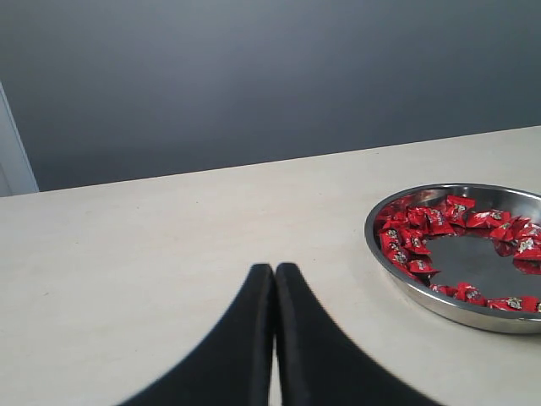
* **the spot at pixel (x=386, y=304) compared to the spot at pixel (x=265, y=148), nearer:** the spot at pixel (x=386, y=304)
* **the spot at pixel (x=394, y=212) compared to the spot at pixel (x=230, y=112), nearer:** the spot at pixel (x=394, y=212)
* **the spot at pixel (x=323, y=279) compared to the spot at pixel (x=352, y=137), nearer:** the spot at pixel (x=323, y=279)
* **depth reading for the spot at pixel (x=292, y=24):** 844 mm
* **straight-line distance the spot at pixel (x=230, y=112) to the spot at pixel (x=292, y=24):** 220 mm
